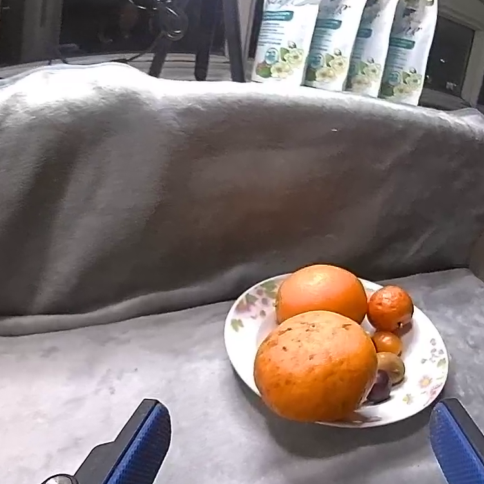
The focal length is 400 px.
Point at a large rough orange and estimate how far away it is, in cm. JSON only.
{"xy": [316, 362], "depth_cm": 20.5}
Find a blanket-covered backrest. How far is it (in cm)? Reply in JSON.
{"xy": [55, 196], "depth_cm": 25.8}
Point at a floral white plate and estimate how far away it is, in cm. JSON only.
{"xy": [252, 315], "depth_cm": 32.5}
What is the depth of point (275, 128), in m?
0.305
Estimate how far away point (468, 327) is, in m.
0.390
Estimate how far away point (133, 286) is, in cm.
33.0
